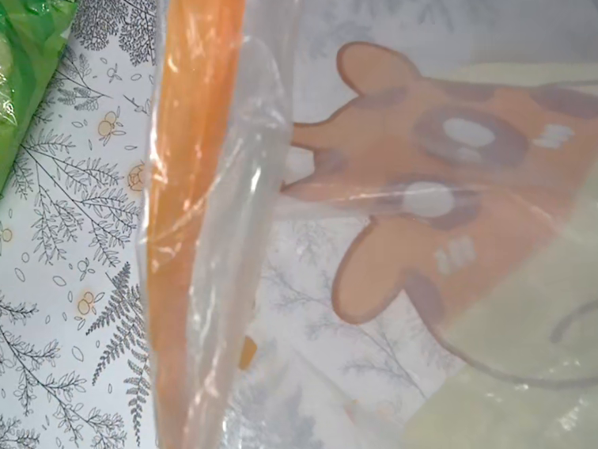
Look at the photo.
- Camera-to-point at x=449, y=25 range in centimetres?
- Roughly 30.4 cm.
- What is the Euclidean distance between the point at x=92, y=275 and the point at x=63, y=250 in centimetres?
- It comes to 2.7 cm.
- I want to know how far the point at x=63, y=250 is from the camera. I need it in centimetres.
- Somewhere near 31.8 cm.
